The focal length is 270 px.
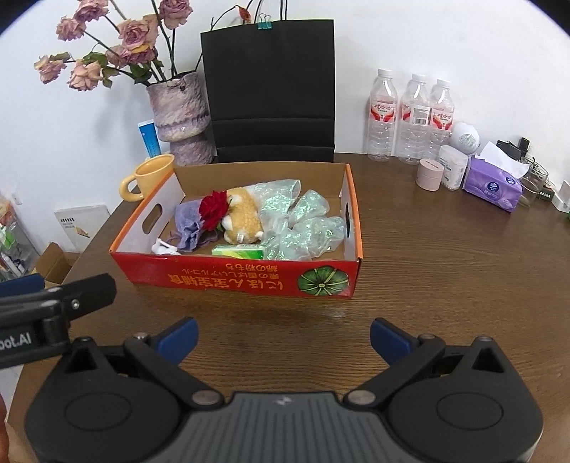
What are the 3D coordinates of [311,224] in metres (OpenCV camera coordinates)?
(0.035, -0.044, 0.352)

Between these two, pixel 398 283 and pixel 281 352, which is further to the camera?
pixel 398 283

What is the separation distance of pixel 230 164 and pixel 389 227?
29.6cm

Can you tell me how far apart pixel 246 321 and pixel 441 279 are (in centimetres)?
27.5

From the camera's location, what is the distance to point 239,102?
1.486 feet

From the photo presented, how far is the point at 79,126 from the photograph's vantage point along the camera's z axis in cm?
60.8

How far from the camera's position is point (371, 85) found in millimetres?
491

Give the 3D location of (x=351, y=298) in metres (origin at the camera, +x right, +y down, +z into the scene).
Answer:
(0.083, 0.052, 0.323)

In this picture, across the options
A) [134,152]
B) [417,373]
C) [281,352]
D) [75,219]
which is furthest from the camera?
[75,219]

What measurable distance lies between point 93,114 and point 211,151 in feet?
1.509

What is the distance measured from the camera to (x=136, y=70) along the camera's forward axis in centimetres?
39.3

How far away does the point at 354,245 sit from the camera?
29.7 cm

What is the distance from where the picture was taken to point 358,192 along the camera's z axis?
49.0 centimetres

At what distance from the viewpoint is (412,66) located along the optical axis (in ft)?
1.415

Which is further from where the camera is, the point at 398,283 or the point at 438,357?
the point at 398,283

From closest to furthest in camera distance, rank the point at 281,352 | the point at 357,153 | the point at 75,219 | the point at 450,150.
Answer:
the point at 281,352
the point at 450,150
the point at 357,153
the point at 75,219

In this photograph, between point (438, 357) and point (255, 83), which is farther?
point (255, 83)

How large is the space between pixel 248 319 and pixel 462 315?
27.9 centimetres

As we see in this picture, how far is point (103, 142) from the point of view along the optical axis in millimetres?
660

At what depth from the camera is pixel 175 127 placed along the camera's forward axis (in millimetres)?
500

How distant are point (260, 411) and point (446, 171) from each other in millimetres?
592

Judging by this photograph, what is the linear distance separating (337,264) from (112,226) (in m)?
0.478

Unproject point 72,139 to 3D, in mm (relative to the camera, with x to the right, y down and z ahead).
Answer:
(-758, -418, 644)
